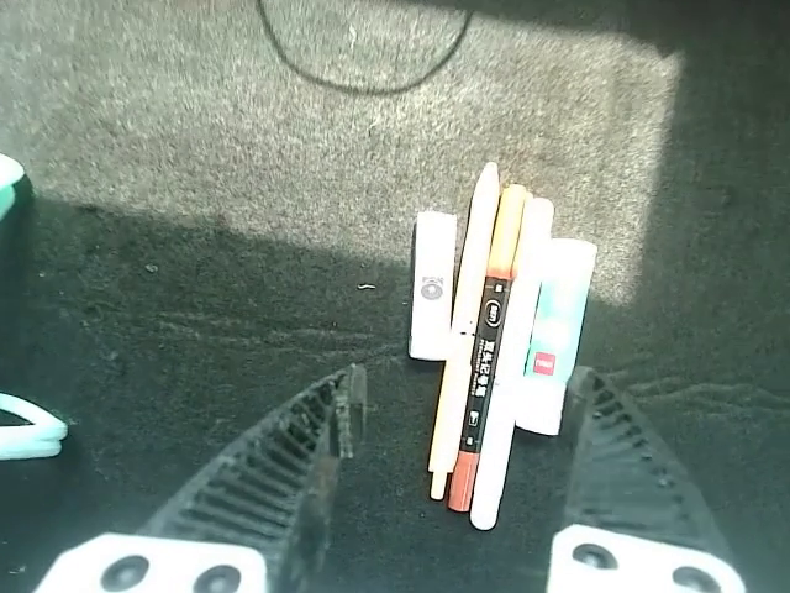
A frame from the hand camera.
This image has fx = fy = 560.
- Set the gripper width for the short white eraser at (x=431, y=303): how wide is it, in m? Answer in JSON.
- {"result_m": 0.017}
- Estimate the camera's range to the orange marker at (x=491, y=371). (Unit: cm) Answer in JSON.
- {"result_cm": 23.9}
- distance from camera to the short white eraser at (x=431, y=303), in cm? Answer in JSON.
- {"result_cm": 24.1}
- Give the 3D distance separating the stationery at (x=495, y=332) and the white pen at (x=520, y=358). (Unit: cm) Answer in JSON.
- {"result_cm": 1.5}
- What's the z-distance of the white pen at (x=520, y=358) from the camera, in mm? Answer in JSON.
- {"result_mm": 239}
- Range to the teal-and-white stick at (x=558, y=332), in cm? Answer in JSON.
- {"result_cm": 23.5}
